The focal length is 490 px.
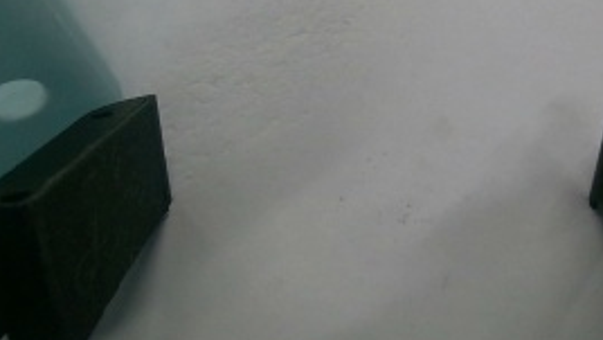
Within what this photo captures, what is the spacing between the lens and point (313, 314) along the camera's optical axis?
91 millimetres

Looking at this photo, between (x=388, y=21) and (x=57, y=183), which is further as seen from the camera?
(x=388, y=21)

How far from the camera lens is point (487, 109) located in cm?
10.4

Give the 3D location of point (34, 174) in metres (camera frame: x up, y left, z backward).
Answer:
(0.000, 0.035, -0.068)

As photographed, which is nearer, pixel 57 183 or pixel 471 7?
pixel 57 183

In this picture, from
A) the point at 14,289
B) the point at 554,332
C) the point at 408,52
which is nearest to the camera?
the point at 14,289

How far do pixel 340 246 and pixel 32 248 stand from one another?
5.2 centimetres

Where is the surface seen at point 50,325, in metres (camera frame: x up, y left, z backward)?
(-0.020, 0.032, -0.067)

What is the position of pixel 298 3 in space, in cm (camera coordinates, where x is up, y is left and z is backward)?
(4.1, 0.1, -11.8)

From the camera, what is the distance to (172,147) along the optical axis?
0.349 feet

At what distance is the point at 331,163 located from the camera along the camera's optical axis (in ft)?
0.334

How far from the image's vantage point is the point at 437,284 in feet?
0.300

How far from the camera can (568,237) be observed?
0.093m

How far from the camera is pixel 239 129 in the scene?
0.349ft

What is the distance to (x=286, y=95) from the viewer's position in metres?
0.109

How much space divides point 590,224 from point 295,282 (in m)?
0.059

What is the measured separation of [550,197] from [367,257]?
1.56 inches

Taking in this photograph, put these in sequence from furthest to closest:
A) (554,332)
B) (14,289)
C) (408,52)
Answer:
(408,52)
(554,332)
(14,289)

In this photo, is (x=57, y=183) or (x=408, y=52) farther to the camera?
(x=408, y=52)

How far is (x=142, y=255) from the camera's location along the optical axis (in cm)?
9.1

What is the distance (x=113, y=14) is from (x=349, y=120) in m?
0.064

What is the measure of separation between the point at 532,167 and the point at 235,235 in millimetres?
62

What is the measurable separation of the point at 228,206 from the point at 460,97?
55mm
